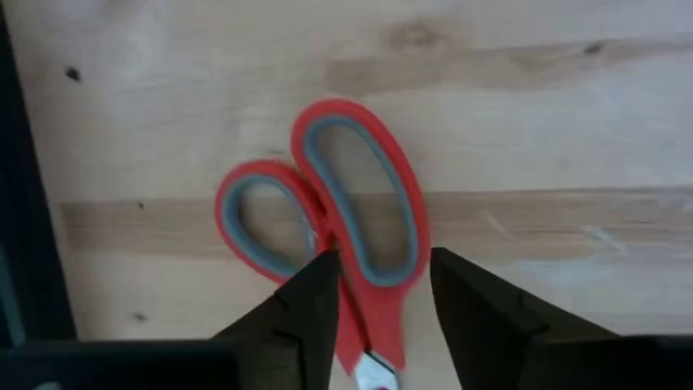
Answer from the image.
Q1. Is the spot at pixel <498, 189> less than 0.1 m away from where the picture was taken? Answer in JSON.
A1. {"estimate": false}

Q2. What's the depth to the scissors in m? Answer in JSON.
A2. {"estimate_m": 0.127}

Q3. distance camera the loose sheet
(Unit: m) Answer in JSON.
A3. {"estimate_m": null}

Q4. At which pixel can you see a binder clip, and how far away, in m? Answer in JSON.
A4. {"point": null, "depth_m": null}

